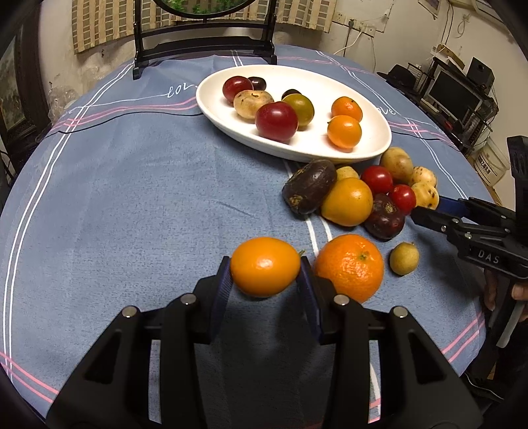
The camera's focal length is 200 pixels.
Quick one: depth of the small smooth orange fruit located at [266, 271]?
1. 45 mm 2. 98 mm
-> 2. 98 mm
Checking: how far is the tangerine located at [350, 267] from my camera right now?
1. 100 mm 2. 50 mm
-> 1. 100 mm
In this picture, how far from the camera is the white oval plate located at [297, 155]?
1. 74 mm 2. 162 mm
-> 2. 162 mm
